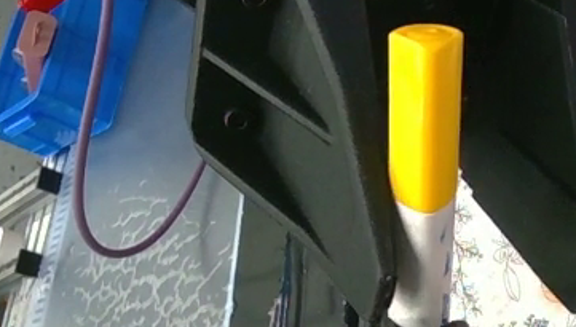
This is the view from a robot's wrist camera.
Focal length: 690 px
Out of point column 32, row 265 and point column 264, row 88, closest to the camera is point column 264, row 88.
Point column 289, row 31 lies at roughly one hundred sixty-two millimetres from the camera.
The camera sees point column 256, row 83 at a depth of one hundred fifty-eight millimetres.
